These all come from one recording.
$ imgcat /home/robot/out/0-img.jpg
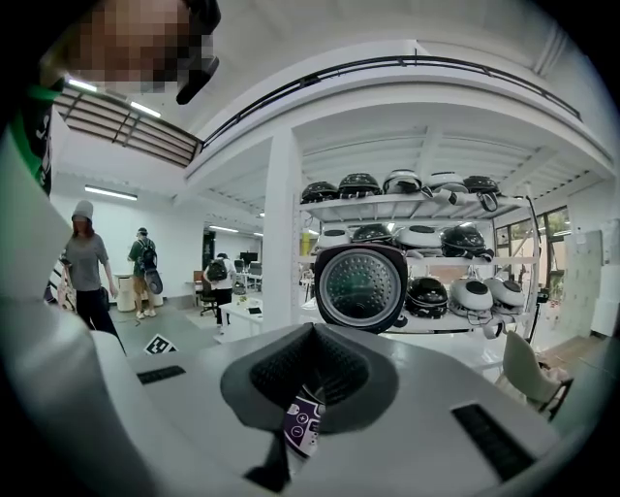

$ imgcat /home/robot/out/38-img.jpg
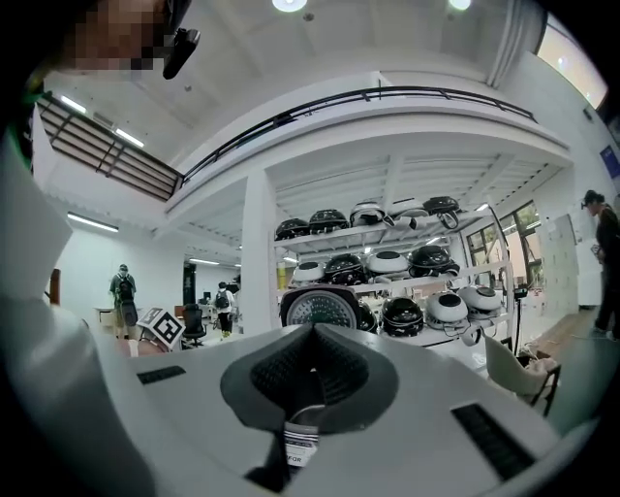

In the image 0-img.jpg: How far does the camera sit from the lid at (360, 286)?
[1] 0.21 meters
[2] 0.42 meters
2
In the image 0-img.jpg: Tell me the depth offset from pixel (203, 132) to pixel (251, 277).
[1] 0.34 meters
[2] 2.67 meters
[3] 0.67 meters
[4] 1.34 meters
2
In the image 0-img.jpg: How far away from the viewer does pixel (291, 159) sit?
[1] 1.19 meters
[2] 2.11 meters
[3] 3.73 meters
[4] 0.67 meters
1
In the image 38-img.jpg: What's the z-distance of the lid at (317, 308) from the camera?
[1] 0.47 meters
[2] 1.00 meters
1
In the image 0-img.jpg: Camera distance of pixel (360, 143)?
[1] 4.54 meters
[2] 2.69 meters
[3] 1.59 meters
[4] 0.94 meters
3
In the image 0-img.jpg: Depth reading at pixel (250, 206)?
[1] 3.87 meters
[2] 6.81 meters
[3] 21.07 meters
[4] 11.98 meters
1
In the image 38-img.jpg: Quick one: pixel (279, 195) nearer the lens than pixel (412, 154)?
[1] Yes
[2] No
2
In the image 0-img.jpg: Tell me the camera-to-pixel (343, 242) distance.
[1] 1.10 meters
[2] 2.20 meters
1
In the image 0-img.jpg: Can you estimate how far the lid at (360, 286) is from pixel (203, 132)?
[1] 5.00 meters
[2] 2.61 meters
1
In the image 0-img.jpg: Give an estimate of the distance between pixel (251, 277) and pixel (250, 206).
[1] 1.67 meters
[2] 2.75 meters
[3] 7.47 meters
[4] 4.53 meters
2
